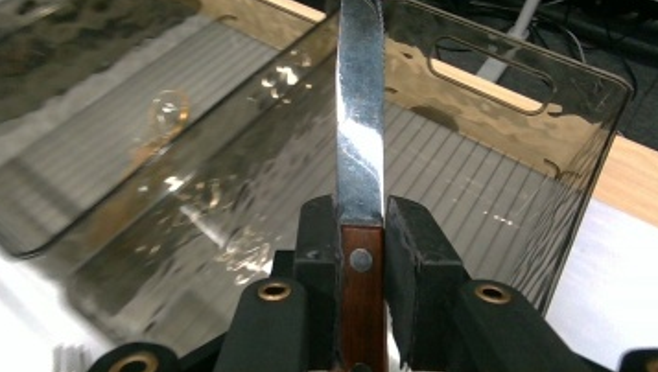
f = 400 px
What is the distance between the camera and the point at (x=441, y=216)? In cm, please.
That's 25.9 centimetres.
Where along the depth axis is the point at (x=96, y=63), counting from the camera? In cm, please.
The camera is 31.0 centimetres from the point at (x=96, y=63).
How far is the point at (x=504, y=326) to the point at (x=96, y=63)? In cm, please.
It's about 34.5 centimetres.
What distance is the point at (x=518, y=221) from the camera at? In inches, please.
I'd say 10.2 inches.
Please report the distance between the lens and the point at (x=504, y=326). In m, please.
Looks like 0.061 metres.
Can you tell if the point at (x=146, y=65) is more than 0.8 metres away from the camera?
No.
